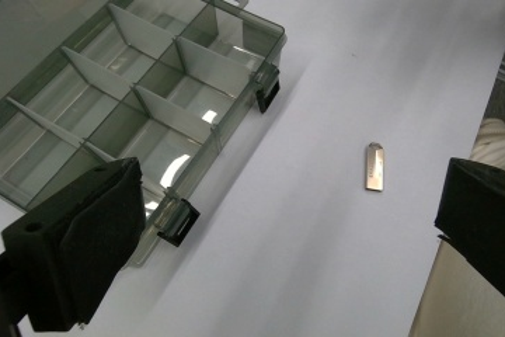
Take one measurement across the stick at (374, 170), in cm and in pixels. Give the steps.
True size ~ 3.8 cm
Endpoints: (374, 142), (374, 190)
Size in pixels = 190 - 142 = 48 px
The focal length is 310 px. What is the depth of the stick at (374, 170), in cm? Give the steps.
Depth = focal length * true size / size in pixels = 310 * 3.8 / 48 = 24.5 cm
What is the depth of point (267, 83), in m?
0.223
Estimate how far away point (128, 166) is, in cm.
7.5
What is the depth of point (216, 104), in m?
0.247
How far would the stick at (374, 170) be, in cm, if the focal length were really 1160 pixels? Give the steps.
Depth = focal length * true size / size in pixels = 1160 * 3.8 / 48 = 91.8 cm
